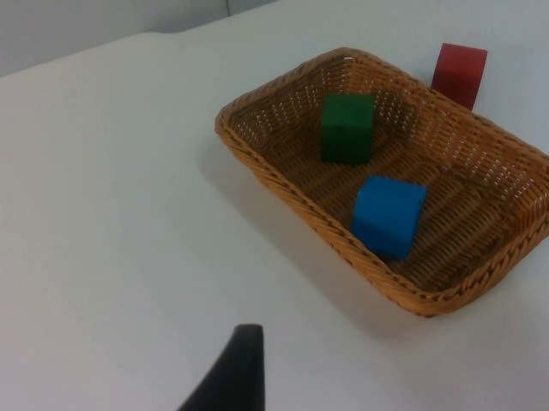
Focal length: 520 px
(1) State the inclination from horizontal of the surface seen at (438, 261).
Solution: 1 deg
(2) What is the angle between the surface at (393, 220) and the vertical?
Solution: 36 deg
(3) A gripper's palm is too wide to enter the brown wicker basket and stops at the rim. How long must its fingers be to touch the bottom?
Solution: 5.5 cm
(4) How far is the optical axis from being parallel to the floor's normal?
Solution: 41 deg
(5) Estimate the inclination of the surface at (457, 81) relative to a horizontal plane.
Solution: 90 deg
